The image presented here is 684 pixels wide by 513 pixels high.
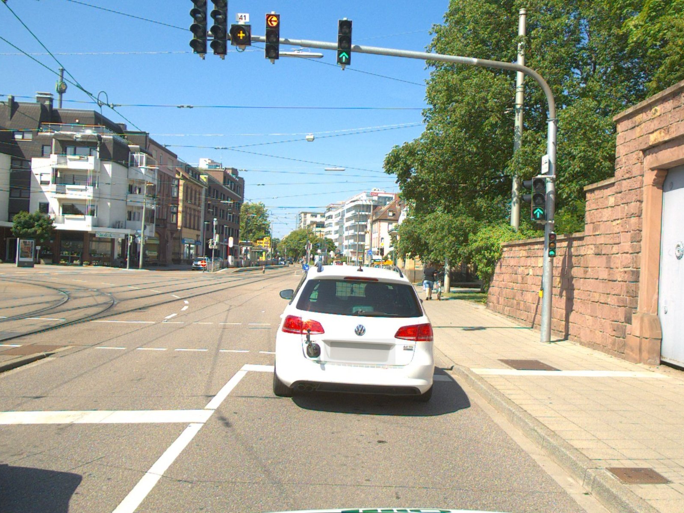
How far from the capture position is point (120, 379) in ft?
28.3

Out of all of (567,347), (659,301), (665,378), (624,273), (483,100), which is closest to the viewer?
(665,378)

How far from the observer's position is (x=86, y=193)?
223 ft

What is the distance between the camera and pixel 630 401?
7.43 meters

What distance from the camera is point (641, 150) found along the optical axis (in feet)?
36.1

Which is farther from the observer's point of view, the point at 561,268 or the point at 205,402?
the point at 561,268

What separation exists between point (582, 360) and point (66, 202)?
67.0m

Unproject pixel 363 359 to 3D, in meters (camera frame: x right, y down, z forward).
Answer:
(0.21, 0.93, 6.56)

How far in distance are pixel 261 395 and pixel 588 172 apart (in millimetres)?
16552

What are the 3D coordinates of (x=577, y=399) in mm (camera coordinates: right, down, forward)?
(2569, 1493, 7484)

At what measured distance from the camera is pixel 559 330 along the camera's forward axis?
14.8 meters

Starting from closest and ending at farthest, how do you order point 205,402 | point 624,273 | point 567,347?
point 205,402 → point 624,273 → point 567,347

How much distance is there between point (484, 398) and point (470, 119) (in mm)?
16745

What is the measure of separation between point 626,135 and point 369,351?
7.23 meters

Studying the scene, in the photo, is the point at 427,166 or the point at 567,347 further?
the point at 427,166

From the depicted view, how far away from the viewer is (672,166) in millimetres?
10345

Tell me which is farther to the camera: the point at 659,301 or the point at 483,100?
the point at 483,100

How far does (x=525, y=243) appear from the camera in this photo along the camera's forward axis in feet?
58.8

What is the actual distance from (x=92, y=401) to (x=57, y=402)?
329 millimetres

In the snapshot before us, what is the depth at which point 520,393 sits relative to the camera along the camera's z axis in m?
7.75

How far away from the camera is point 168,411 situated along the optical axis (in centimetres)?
685

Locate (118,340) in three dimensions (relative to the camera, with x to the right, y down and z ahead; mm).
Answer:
(-3998, 1424, 12469)

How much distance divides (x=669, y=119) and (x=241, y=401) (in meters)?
7.29
